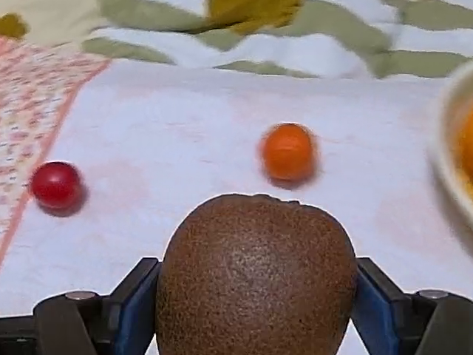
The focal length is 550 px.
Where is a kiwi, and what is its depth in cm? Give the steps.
Location: (259, 272)
Edges: (157, 294), (347, 324)
Apparent span = √((347 - 157)² + (324 - 294)²) = 192 px
Actual span ≈ 4.5 cm
Depth = focal length · actual span / apparent span = 550 · 4.5 / 192 = 12.9 cm
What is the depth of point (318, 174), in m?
0.351
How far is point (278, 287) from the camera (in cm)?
11.7
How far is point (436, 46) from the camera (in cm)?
76.5
